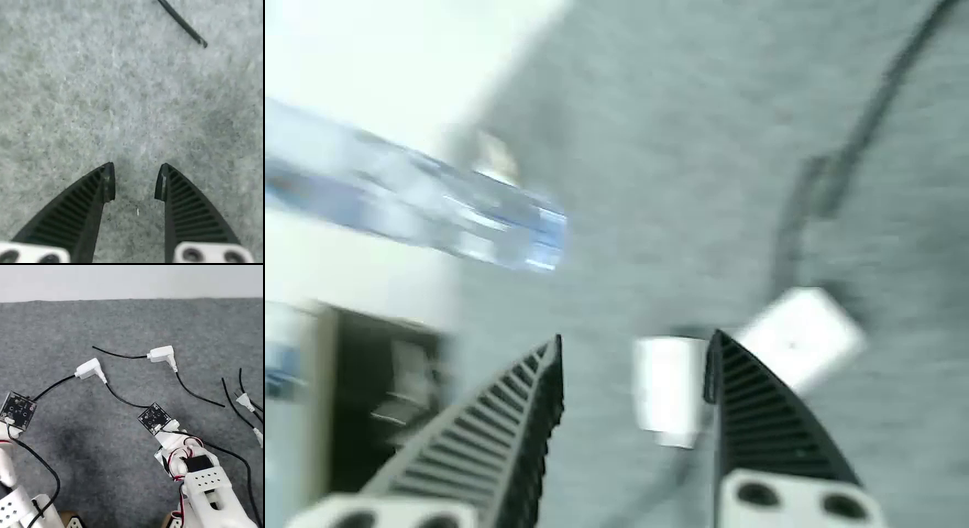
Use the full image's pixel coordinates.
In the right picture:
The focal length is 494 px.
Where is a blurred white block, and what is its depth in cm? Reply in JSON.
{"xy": [666, 390], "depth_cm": 26.3}
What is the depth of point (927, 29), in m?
0.205
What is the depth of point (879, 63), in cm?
21.8
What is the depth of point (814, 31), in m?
0.244
